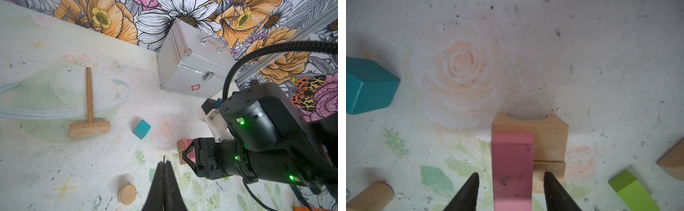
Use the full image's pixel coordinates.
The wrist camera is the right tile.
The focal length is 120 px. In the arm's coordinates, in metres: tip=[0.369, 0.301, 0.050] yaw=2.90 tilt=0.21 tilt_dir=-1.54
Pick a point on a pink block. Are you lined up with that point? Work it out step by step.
Pink block: pixel (512, 164)
Where the gripper would land: (510, 179)
Offset right in the picture ≈ 0.002 m
Offset up in the picture ≈ 0.021 m
Picture right, in the arm's axes = (cos(yaw), sin(yaw)) = (cos(2.90), sin(2.90)) = (-0.971, 0.239)
Picture up, in the arm's axes = (-sin(yaw), cos(yaw)) = (-0.239, -0.971)
Move = offset right × picture right + offset up × picture up = 0.002 × (-0.971, 0.239) + 0.021 × (-0.239, -0.971) = (-0.007, -0.020) m
Target = tip + move = (0.369, 0.301) + (-0.007, -0.020) = (0.362, 0.281) m
Distance to move = √((-0.007)² + (-0.020)²) = 0.021 m
Lined up (within 0.02 m)? 0.021 ≥ 0.02, so no
